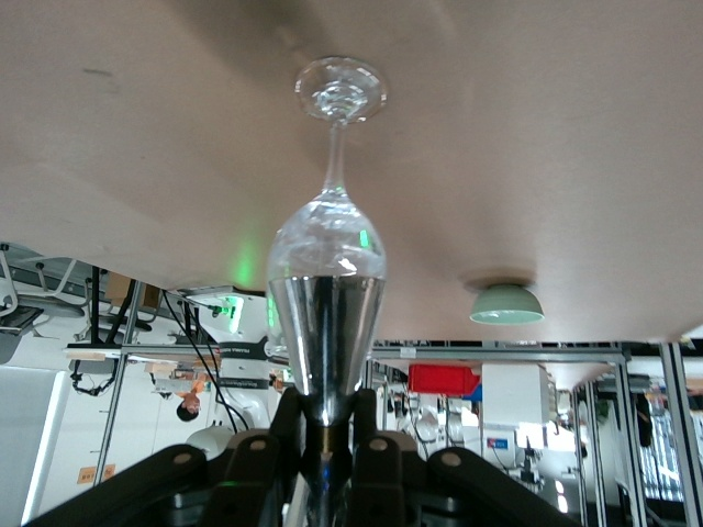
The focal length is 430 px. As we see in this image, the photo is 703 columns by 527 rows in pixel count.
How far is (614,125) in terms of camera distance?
337mm

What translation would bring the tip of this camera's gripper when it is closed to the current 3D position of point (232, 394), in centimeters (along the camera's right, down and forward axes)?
(-25.1, 20.7, 73.9)

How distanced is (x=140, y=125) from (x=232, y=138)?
0.080 metres

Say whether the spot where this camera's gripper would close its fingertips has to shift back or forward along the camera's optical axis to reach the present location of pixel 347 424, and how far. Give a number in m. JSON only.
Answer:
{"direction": "back", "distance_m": 0.024}

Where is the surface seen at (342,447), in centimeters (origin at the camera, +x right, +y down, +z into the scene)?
(-0.4, 5.8, 13.8)

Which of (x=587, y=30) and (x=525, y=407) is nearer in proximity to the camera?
(x=587, y=30)

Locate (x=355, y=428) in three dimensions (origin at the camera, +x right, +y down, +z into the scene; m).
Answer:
(0.000, 0.050, 0.131)

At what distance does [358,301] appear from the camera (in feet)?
0.449

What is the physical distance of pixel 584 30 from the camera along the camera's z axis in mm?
254

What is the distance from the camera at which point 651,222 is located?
0.499 metres

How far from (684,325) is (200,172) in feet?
3.857

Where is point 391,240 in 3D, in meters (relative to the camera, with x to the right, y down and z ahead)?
(0.052, -0.039, 0.606)

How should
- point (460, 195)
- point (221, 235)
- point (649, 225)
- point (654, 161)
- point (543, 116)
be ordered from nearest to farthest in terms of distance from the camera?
point (543, 116), point (654, 161), point (460, 195), point (649, 225), point (221, 235)

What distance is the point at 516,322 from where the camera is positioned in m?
0.837

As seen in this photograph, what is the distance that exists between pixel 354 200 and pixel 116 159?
0.251 meters

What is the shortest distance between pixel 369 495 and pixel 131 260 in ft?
2.623

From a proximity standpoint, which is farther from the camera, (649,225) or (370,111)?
(649,225)

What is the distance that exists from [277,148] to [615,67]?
0.273 meters

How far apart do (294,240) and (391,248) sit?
14.51 inches

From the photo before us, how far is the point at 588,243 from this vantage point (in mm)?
574

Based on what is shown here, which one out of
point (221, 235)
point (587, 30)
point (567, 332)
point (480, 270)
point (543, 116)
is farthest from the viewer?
point (567, 332)

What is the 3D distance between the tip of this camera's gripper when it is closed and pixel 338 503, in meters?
0.034

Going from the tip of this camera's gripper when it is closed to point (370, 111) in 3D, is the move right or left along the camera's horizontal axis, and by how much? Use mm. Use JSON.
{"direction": "right", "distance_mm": 23}

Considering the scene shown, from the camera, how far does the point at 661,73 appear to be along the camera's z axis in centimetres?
28.3

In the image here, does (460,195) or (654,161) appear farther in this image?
(460,195)

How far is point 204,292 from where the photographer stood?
95.1 cm

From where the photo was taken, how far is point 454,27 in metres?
0.259
